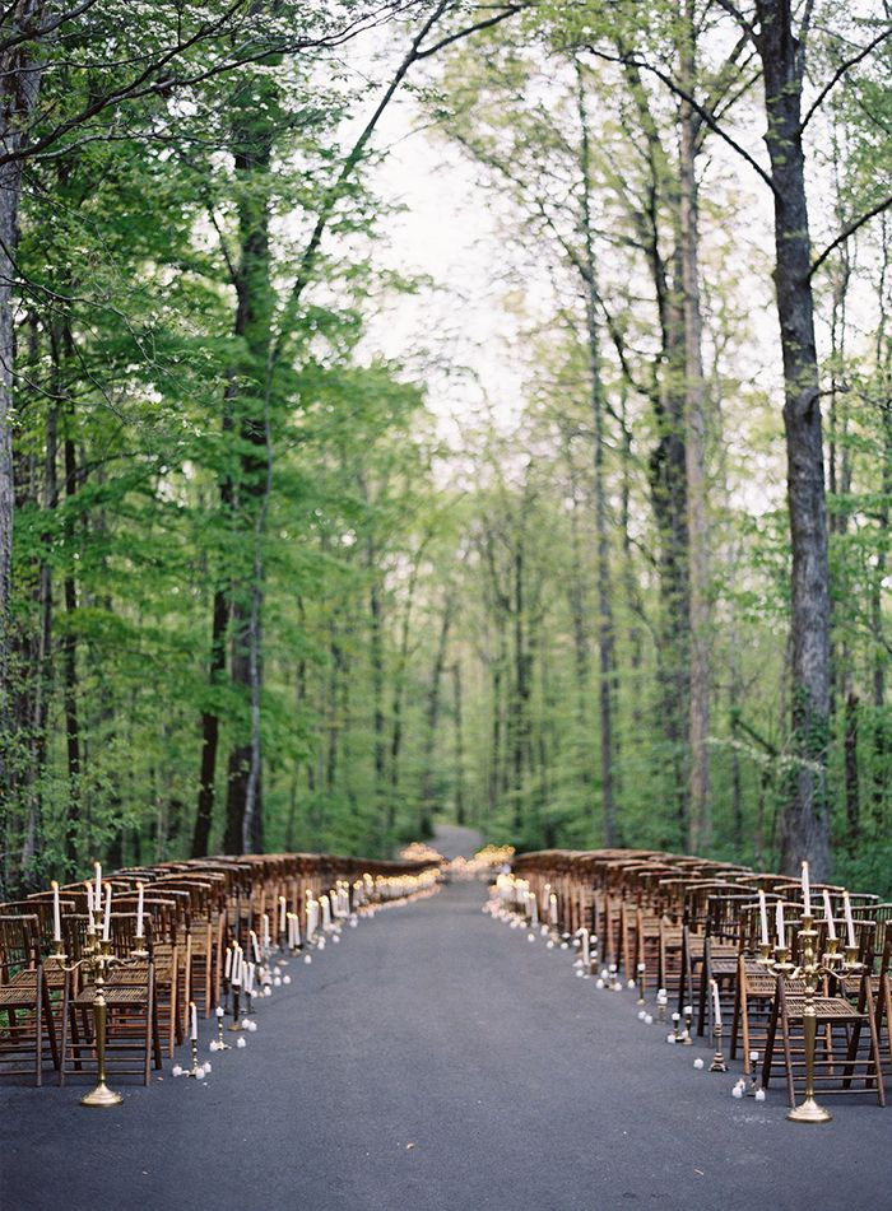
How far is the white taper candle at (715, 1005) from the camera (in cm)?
886.7
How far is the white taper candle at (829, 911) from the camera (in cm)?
725.0
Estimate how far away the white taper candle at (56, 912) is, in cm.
725.4
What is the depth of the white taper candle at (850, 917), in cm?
728.3
